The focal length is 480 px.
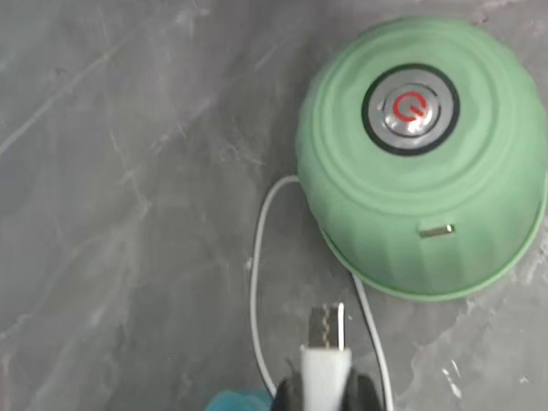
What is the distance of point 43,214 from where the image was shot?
0.338 metres

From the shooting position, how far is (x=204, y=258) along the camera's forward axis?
0.283 meters

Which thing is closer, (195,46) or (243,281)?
(243,281)

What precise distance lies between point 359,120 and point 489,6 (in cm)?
17.2

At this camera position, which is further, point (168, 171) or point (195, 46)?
point (195, 46)

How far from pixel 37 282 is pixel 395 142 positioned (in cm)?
25.7

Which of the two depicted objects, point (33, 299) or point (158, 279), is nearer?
point (158, 279)

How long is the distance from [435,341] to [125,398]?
6.35 inches

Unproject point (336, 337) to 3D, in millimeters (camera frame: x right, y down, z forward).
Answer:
(13, 23, 97)

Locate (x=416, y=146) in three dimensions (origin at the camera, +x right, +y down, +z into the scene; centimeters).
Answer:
(4.4, -1.7, 14.3)

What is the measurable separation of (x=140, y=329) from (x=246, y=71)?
15.7 centimetres

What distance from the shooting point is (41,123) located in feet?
1.202

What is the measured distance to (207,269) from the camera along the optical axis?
11.05 inches

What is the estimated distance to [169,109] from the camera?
0.328 m

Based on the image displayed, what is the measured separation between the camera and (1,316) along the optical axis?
32.3 centimetres

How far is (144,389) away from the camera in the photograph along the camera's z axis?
0.897ft

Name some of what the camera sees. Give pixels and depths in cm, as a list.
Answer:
- white USB plug (324,367): 9.2 cm

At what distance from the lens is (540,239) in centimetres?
21.8
